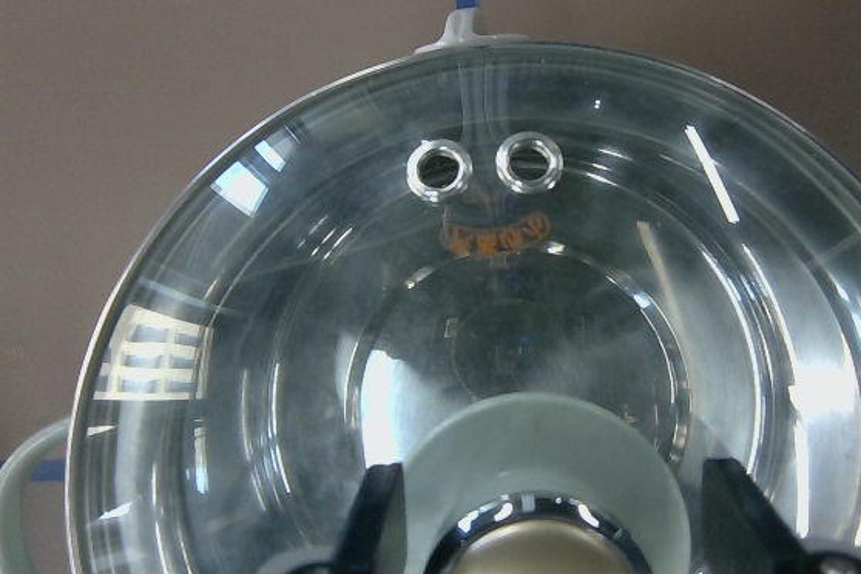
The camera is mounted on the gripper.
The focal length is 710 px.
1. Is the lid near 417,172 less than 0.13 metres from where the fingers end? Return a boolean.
true
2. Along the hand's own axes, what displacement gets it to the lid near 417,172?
left 0.037 metres, then up 0.071 metres, then forward 0.064 metres
